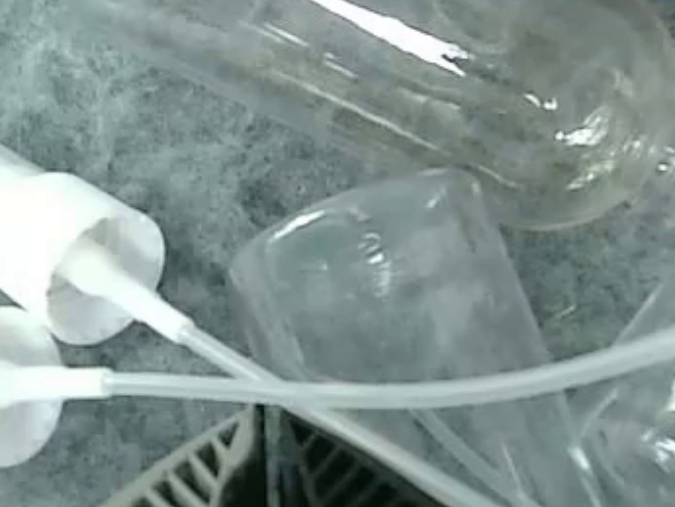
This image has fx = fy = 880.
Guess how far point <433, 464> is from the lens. Point <433, 464> sits about 145 millimeters away.
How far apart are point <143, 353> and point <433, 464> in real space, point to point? Roughly 59 millimeters.
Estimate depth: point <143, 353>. It's 165 millimeters away.
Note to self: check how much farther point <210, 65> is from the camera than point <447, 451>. Something like 38 millimeters.
